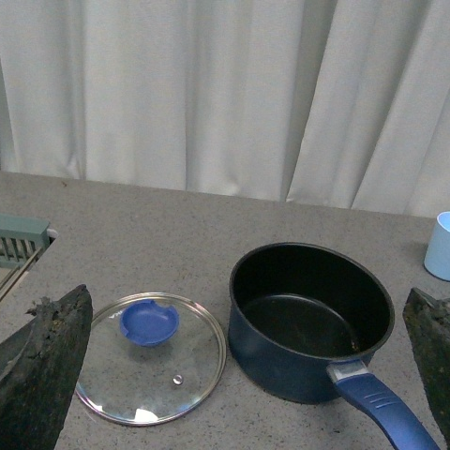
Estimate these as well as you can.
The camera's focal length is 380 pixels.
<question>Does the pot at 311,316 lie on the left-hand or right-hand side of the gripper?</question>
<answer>right</answer>
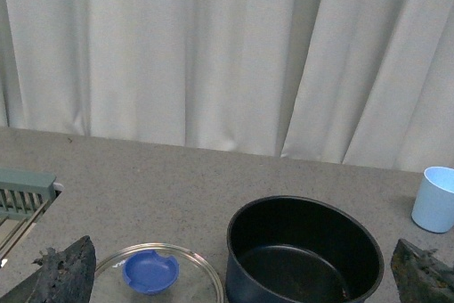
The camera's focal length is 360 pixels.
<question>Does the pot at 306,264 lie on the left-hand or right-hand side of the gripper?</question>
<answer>right</answer>
